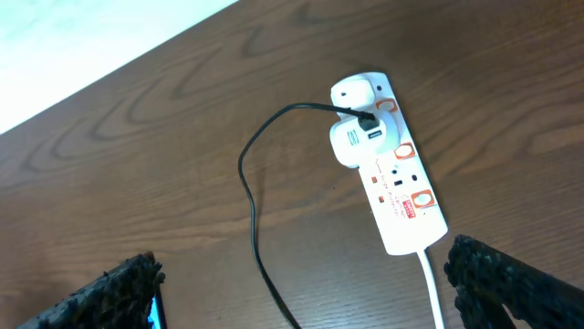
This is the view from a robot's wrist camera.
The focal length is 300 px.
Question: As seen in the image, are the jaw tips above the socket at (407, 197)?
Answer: No

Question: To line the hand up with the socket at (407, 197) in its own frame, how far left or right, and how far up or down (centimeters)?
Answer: Right: 12 centimeters; down: 9 centimeters

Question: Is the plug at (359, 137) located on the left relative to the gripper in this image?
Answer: No

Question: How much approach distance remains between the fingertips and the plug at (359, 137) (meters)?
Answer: About 0.22 meters

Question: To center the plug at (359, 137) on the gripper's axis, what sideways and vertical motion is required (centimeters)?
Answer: Right: 7 centimeters; down: 3 centimeters

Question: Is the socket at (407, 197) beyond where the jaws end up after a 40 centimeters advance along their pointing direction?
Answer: No

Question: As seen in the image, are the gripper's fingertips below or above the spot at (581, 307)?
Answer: Above

